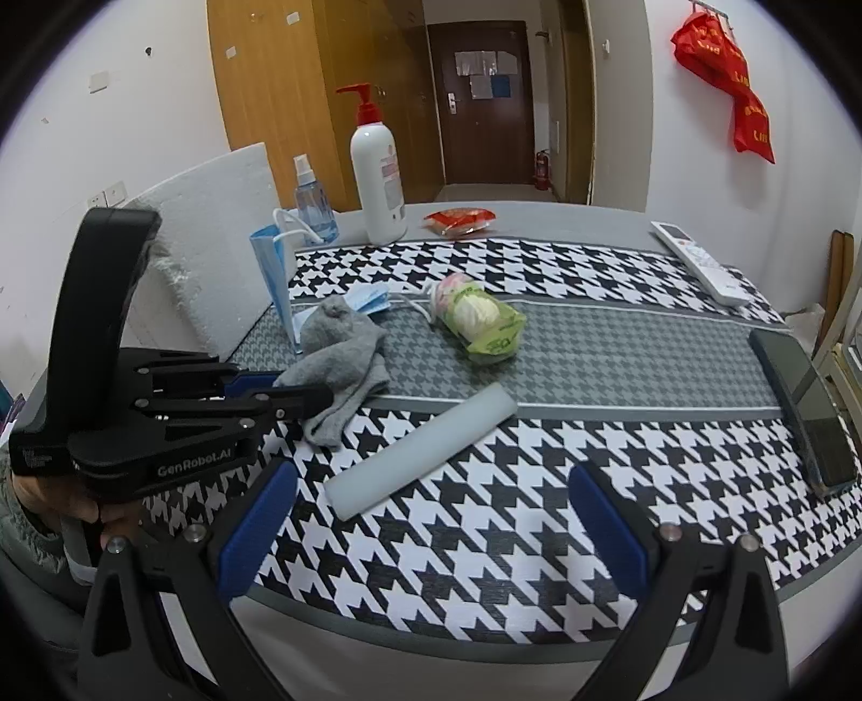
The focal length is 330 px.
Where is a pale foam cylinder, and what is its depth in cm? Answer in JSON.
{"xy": [420, 450], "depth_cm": 15.6}
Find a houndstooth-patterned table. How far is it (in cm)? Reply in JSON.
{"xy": [539, 539], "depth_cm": 12.6}
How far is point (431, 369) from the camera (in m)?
0.211
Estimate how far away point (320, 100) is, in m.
0.982
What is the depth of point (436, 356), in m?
0.219
